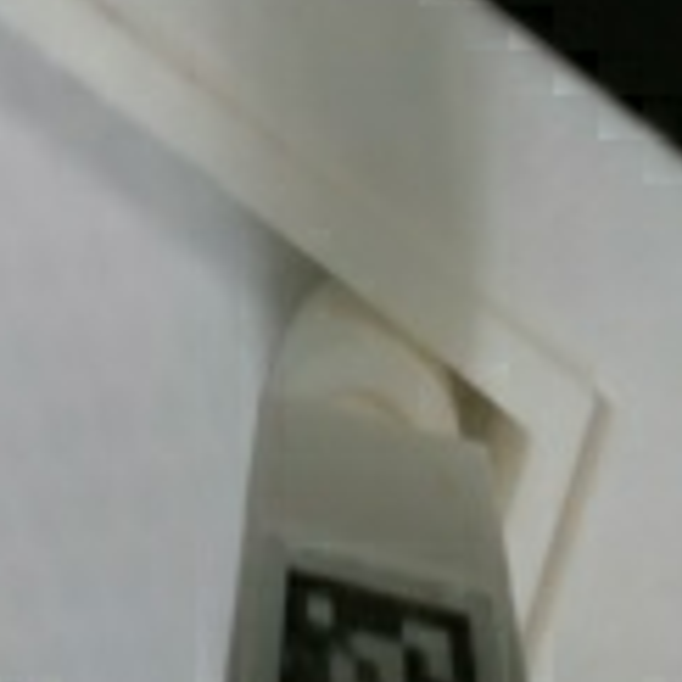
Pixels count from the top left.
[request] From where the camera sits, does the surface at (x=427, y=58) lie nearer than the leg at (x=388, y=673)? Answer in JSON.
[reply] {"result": false}
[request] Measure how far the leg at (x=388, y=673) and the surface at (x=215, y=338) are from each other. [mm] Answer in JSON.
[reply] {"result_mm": 72}
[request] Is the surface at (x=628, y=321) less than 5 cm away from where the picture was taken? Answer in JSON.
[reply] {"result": false}
